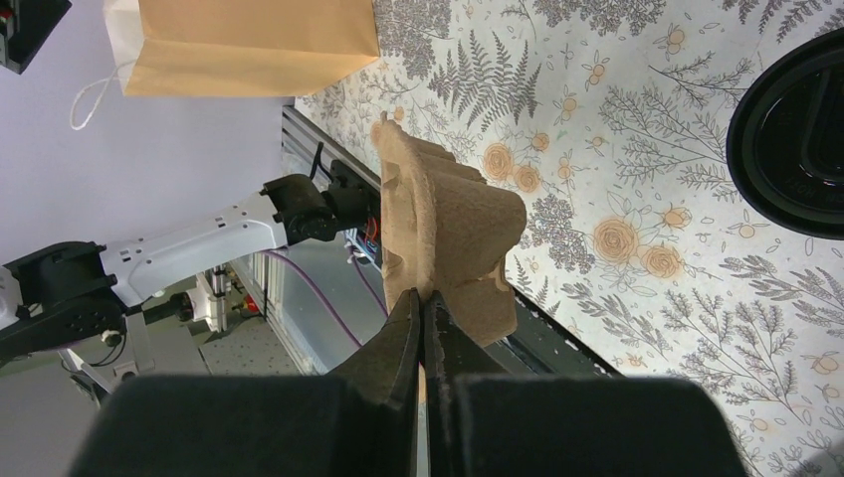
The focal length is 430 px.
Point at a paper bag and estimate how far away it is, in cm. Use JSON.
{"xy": [194, 47], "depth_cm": 43.5}
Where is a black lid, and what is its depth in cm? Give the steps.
Pixel: (786, 126)
Edge pixels: (785, 57), (785, 226)
Apparent size = 226 - 57 = 169 px
Real size ≈ 7.5 cm
Depth = focal length * real size / apparent size = 430 * 7.5 / 169 = 19.1 cm
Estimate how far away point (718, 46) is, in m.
0.295
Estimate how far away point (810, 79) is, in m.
0.176
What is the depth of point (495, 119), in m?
0.451
